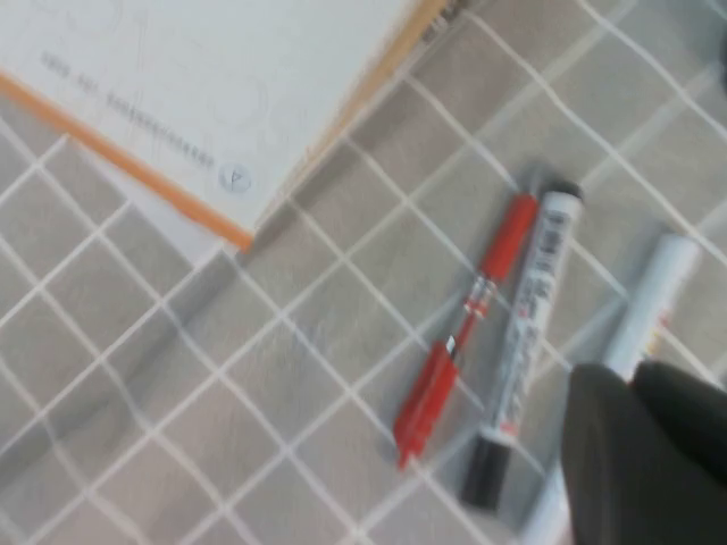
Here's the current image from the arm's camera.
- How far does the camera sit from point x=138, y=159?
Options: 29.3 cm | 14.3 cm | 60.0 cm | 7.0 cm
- 29.3 cm
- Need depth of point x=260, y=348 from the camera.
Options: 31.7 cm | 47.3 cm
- 31.7 cm
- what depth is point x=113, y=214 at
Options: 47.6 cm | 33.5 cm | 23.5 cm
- 33.5 cm
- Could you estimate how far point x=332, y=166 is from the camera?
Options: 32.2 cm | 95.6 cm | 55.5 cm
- 32.2 cm
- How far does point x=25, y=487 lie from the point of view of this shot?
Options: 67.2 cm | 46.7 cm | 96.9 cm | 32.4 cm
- 32.4 cm
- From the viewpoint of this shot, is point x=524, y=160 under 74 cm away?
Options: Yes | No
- Yes
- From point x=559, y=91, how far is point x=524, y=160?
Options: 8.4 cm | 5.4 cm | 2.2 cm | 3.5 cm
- 3.5 cm
